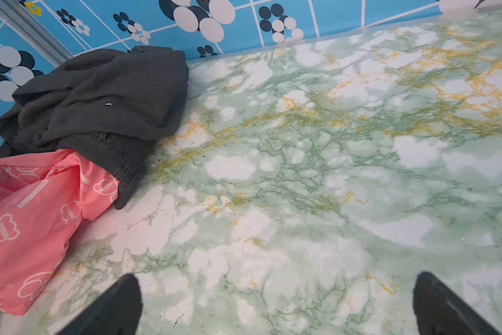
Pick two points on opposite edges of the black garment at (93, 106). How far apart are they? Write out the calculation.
Physical span: about 25.6 cm
Opposite edges: (29, 80), (164, 136)
Span in the image = sqrt((164 - 29)^2 + (136 - 80)^2) = 146 px
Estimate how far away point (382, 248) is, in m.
0.274
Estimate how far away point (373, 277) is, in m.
0.262
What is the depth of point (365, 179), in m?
0.322
